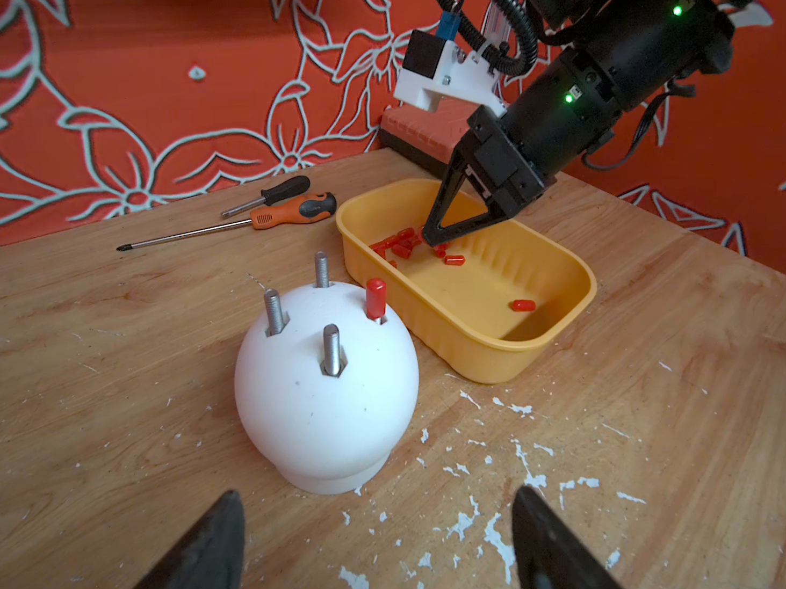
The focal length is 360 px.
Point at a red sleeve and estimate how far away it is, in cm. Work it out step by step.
Location: (375, 299)
Endpoints: (376, 278), (376, 319)
Apparent size = 319 − 278 = 41 px
True size ≈ 2.4 cm
Distance = focal length × true size ÷ apparent size = 360 × 2.4 ÷ 41 = 21.1 cm
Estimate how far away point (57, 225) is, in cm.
45.2
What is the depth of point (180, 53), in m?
0.443
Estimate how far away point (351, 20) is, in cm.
55.3
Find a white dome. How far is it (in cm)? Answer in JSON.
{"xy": [325, 397], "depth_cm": 18.4}
